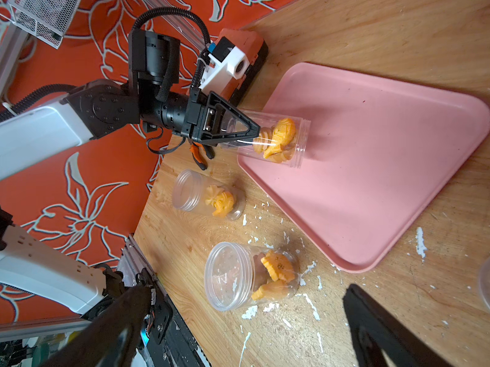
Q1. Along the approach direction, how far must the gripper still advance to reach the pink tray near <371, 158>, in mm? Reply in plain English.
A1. The along-axis distance from the fingertips to the pink tray near <371, 158> works out to 189 mm.

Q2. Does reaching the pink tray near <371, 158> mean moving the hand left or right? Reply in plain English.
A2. With respect to the fingers, the pink tray near <371, 158> is located on the right.

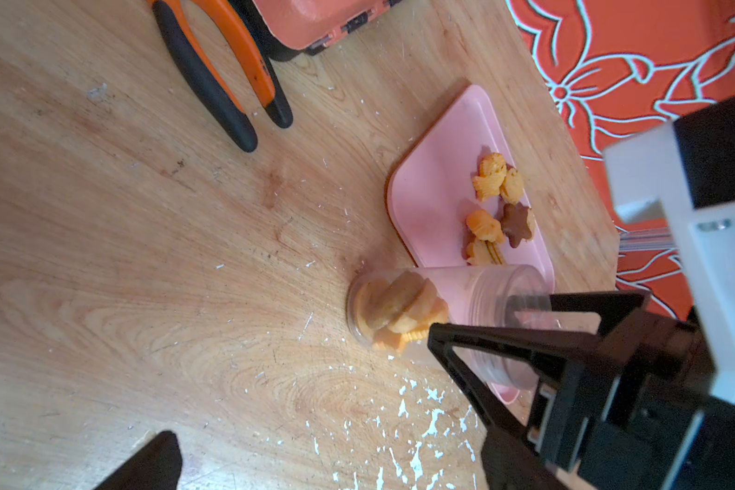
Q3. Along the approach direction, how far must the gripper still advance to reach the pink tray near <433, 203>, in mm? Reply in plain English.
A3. The along-axis distance from the fingertips to the pink tray near <433, 203> works out to 251 mm.

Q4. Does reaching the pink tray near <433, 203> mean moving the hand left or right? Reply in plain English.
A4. With respect to the fingers, the pink tray near <433, 203> is located on the right.

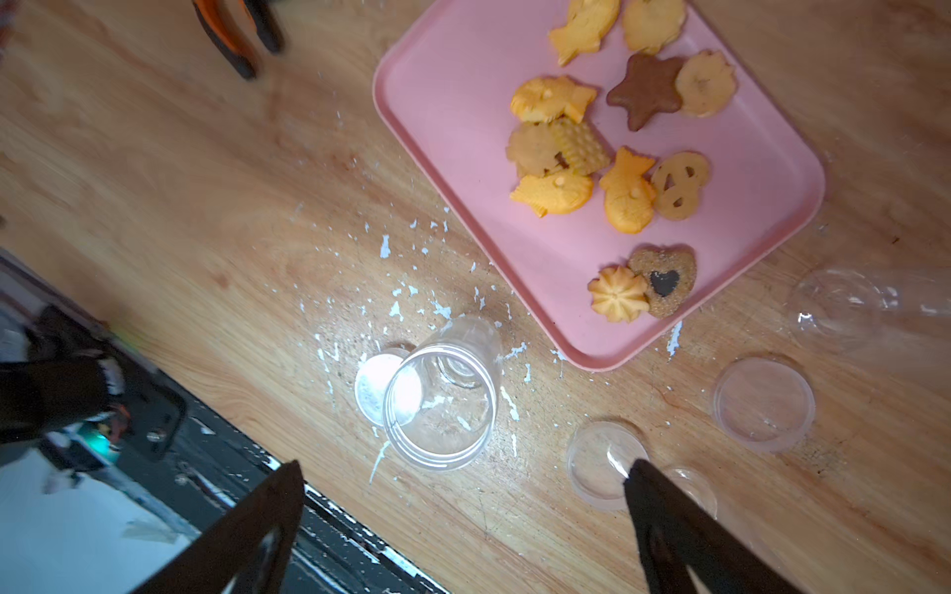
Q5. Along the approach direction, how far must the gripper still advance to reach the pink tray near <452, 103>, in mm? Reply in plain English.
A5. The along-axis distance from the fingertips to the pink tray near <452, 103> works out to 259 mm.

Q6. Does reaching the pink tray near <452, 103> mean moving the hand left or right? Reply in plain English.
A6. With respect to the fingers, the pink tray near <452, 103> is located on the left.

